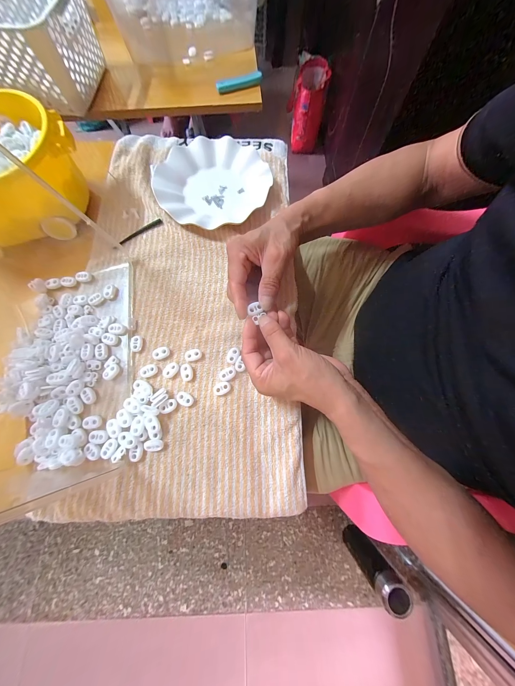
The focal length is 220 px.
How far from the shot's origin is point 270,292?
257mm

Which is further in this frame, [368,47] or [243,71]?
[368,47]

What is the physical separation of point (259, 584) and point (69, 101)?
121.2 cm

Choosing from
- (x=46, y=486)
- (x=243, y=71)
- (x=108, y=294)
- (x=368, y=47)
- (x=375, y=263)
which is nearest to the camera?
(x=46, y=486)

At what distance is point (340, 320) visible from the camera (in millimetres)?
393

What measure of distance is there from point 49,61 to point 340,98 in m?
1.066

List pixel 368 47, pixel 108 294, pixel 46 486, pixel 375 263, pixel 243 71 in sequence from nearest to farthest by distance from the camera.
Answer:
pixel 46 486 < pixel 108 294 < pixel 375 263 < pixel 243 71 < pixel 368 47

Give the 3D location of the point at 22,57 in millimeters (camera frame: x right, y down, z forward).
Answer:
(-372, -452, 348)

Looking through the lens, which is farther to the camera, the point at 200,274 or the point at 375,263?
the point at 375,263

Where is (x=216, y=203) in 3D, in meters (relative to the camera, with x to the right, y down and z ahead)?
(-0.068, -0.233, 0.366)

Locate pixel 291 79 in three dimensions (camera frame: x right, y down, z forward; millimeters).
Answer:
(189, -1477, 1230)

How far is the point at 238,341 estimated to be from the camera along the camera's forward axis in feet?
1.005

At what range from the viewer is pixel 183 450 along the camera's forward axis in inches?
10.63

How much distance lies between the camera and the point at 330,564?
2.094 ft

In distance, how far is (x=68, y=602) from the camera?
0.632 meters

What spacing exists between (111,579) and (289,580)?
52.2 centimetres

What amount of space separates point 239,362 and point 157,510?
0.638 ft

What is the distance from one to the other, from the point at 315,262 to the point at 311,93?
0.994 metres

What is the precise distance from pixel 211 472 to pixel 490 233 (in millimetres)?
450

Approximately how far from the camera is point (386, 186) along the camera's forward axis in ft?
0.962

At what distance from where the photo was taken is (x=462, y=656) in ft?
1.809

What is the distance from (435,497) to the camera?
201 mm

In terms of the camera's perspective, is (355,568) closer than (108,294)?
No
